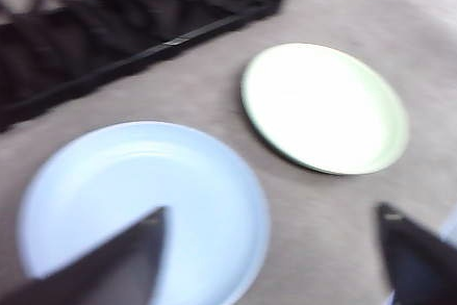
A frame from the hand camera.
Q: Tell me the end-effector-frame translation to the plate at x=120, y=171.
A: left: 0.141 metres, down: 0.122 metres and forward: 0.281 metres
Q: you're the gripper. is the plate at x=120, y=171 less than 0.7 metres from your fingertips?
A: yes
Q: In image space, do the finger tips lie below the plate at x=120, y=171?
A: yes
